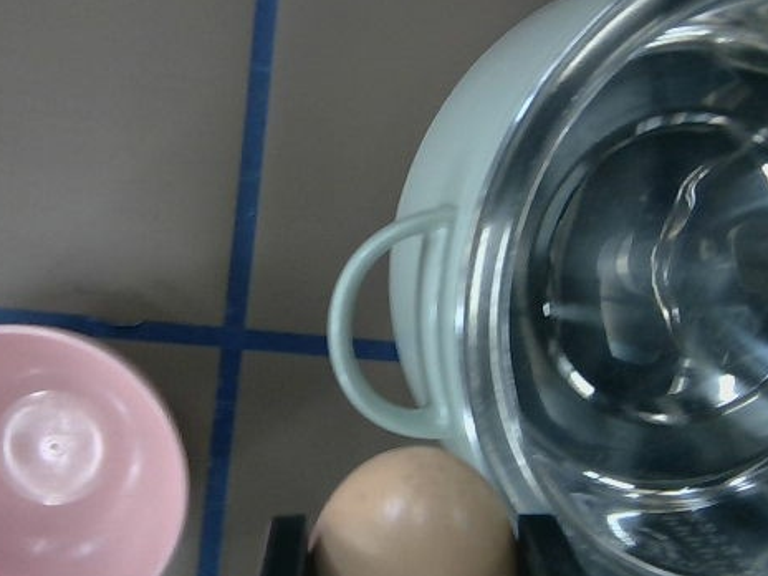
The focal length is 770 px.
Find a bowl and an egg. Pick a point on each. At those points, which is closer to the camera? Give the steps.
Bowl: at (10, 480), depth ≈ 34.1 cm
Egg: at (411, 538), depth ≈ 14.0 cm
Depths: 14.0 < 34.1
Closer to the camera: egg
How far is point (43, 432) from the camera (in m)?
0.342
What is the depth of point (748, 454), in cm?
32.6
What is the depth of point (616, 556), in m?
0.261
